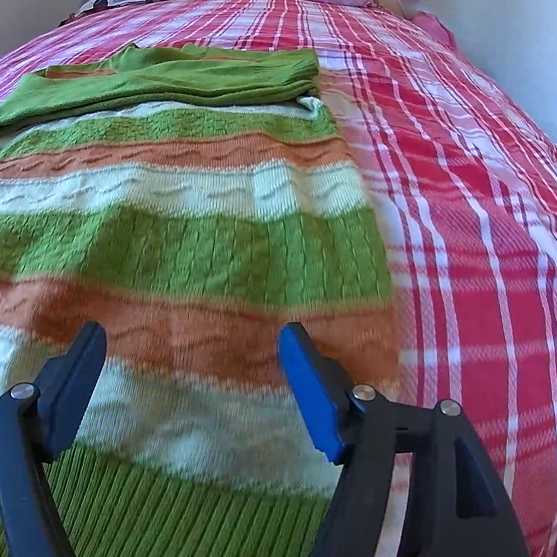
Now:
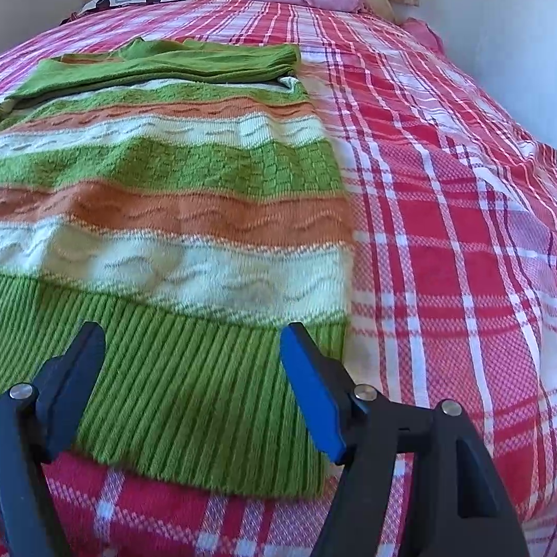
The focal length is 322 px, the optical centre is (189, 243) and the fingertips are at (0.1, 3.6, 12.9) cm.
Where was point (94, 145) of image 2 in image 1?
[64, 211]
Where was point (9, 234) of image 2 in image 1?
out of view
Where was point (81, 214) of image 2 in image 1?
[45, 330]
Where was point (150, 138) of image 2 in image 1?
[132, 207]
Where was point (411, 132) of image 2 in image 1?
[461, 176]
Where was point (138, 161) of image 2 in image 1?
[116, 245]
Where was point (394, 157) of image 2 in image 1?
[448, 223]
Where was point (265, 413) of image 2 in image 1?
out of view
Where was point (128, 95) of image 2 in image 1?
[111, 128]
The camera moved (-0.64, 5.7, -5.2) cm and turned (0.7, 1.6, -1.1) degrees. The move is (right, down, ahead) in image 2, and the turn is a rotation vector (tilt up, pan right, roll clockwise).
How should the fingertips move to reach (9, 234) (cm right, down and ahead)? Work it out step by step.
Match in image 1: out of view, so can't triangulate
Estimated depth ≈ 19.0 cm
Right of the camera ≈ -12.0 cm
Down from the camera ≈ -0.6 cm
Offset = (right, down, depth) − fingertips = (-12.0, -0.6, 19.0) − (0.1, 3.6, 12.9) = (-12.1, -4.2, 6.1) cm
Between the fingers? no
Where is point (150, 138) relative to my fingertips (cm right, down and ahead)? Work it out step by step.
Match in image 1: (132, 207)
Lens distortion: small
With the camera's turn undone = (132, 207) rotated by (-0.7, -1.6, 1.1) degrees = (123, 210)
Shift in y = 210 − 138 = 72 px
Pixels from centre = 210 − 243 = -33 px
Depth = (focal length × move down − pixels from centre × move ahead) ÷ shift = (322 × 5.7 − (-33) × (-5.2)) ÷ 72 = (1835.4 − 171.6) ÷ 72 = 1663.8 ÷ 72 = 23.1 cm
Right of the camera ≈ -3.0 cm
Down from the camera ≈ -7.8 cm
Offset = (right, down, depth) − fingertips = (-3.0, -7.8, 23.1) − (0.1, 3.6, 12.9) = (-3.1, -11.4, 10.2) cm
Between the fingers? no
